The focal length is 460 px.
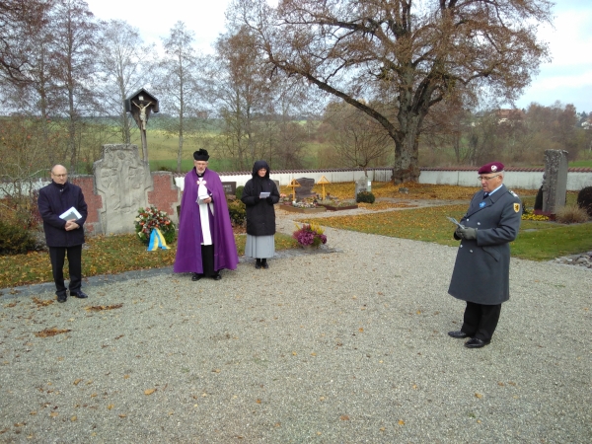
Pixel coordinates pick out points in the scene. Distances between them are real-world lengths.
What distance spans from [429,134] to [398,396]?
30.7 m

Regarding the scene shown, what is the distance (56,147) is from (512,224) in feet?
39.0

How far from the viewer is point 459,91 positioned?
20750mm

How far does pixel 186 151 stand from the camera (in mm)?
35375

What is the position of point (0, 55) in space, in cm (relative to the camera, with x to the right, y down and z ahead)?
(-899, -506, 1394)

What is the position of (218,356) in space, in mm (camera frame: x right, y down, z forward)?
(-745, 1296, 4410)

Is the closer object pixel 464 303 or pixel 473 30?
pixel 464 303

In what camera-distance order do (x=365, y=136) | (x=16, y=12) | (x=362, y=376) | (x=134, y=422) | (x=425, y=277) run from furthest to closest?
(x=365, y=136) > (x=16, y=12) > (x=425, y=277) > (x=362, y=376) > (x=134, y=422)

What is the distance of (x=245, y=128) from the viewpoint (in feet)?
110

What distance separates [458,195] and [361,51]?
8.89 m

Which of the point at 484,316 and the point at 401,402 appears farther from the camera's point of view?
the point at 484,316

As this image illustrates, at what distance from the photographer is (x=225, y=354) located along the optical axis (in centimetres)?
446

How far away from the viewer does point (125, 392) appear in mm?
3750

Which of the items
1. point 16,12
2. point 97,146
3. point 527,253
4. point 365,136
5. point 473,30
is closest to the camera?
point 527,253

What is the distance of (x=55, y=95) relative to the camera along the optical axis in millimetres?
24969

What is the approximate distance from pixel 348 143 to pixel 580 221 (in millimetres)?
20304

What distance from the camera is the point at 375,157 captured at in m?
31.9

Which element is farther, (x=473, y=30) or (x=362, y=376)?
(x=473, y=30)

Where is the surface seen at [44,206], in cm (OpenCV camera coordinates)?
(-331, -20, 603)

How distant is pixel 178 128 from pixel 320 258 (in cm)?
2708

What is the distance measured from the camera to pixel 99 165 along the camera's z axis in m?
11.0

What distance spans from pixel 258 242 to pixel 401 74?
15.7 m

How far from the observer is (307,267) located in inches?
318
